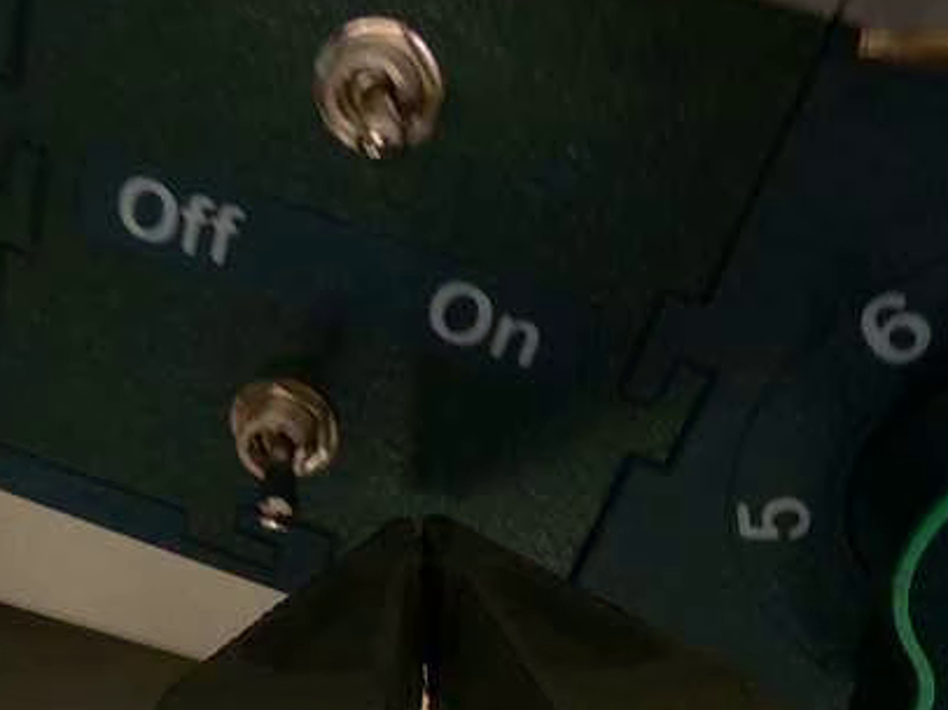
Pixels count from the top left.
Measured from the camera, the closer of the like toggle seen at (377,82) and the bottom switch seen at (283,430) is the like toggle.
